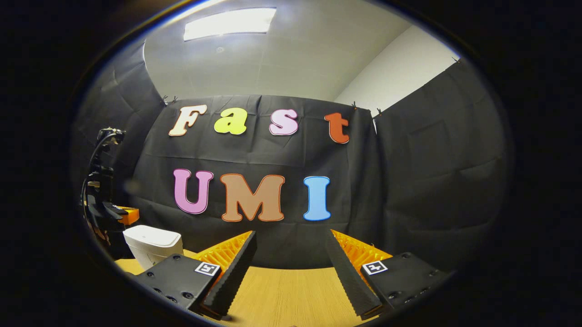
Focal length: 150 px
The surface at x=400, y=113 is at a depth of 0.934 m.
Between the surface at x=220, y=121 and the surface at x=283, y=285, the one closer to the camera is the surface at x=283, y=285.
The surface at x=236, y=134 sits 0.898 m from the camera.
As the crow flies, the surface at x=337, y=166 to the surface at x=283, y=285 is 0.862 m.
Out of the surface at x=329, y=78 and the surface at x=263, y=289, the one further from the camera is the surface at x=329, y=78.
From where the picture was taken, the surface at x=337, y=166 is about 0.924 m away.
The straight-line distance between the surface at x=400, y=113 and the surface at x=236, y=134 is 1.392 m.
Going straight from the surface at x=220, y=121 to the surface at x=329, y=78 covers 2.299 m.
